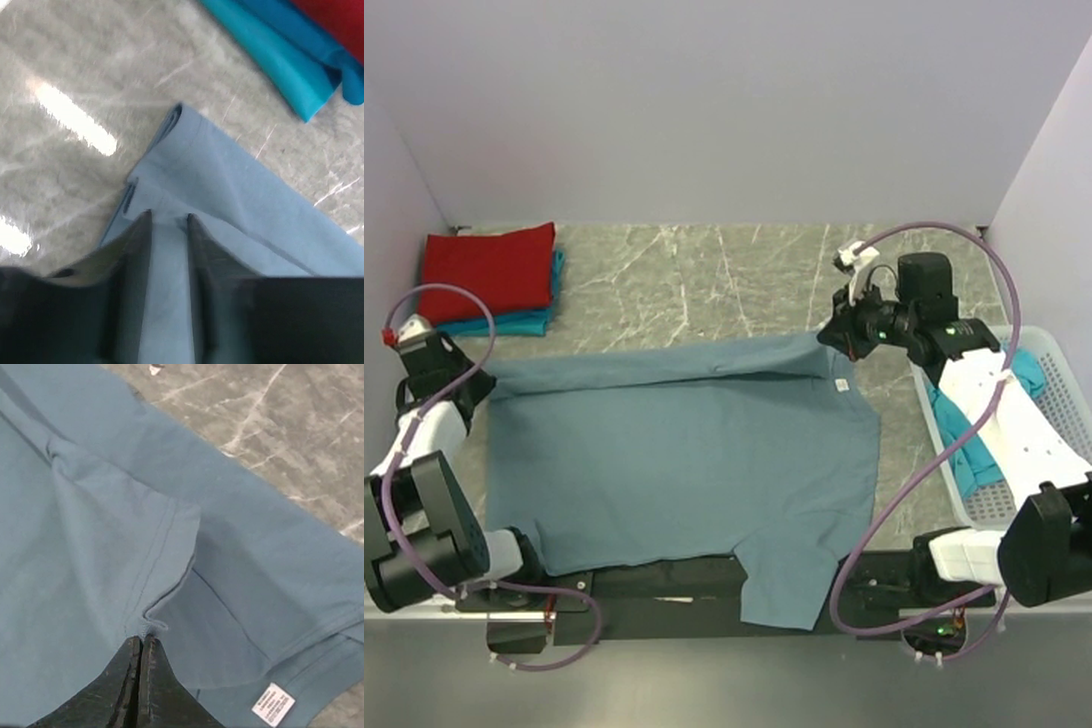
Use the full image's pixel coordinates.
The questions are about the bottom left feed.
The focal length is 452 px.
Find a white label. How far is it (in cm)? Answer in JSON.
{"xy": [274, 704], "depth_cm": 32.2}
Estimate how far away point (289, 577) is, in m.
0.33
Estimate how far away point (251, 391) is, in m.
0.36
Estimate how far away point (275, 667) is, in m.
0.33
